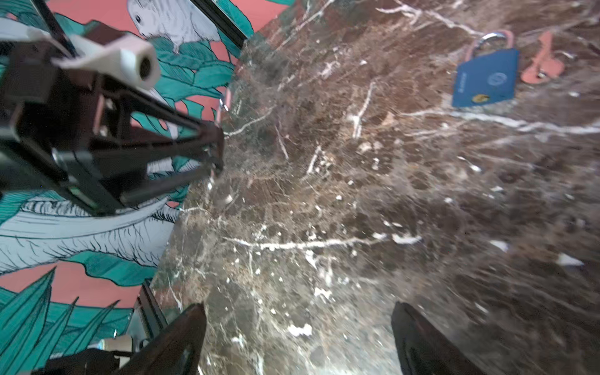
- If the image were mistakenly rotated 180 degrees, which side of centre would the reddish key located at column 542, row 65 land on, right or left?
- Left
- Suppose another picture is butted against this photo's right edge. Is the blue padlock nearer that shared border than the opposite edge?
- Yes
